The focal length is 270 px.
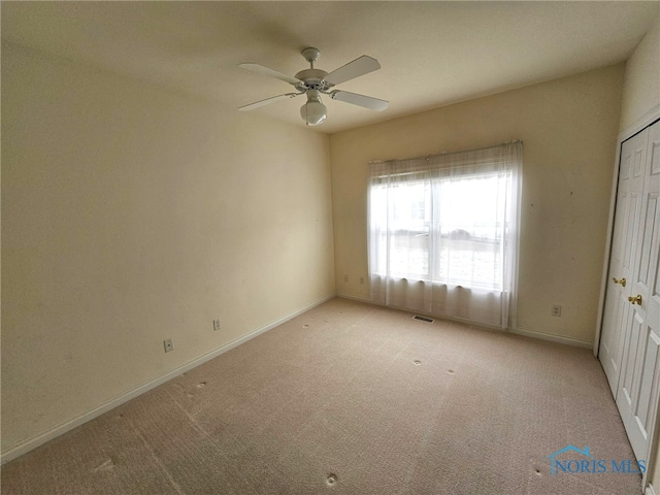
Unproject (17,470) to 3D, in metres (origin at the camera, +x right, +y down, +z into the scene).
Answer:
(-1.86, 1.33, 1.61)

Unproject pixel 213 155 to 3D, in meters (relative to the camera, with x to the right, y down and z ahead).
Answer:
(-1.15, -0.91, 2.69)

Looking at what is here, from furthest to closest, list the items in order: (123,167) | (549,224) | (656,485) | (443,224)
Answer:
(443,224), (549,224), (123,167), (656,485)

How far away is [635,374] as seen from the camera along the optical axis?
5.36 ft

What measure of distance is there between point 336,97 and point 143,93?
1592mm

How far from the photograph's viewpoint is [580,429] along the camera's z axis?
5.65ft

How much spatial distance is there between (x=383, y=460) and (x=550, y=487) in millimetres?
844

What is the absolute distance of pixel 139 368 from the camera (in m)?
2.25

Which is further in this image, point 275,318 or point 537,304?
point 275,318

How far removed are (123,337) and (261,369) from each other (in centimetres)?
115

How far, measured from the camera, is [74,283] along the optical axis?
1.91m

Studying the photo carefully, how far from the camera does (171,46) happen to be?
1779 mm

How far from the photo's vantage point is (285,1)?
144 centimetres

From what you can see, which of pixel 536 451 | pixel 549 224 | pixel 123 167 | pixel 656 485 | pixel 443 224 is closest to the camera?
pixel 656 485

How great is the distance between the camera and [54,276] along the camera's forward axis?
1818 millimetres

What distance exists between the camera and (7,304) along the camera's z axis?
1651mm

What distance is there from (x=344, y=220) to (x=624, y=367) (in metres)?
3.16

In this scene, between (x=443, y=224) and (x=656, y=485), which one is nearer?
(x=656, y=485)

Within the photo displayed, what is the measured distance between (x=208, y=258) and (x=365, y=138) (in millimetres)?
2578

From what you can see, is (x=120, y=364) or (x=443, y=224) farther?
(x=443, y=224)

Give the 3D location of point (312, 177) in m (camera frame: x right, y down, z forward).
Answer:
(-0.24, -0.99, 3.86)

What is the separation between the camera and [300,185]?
3676 millimetres

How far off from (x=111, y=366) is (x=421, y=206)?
135 inches
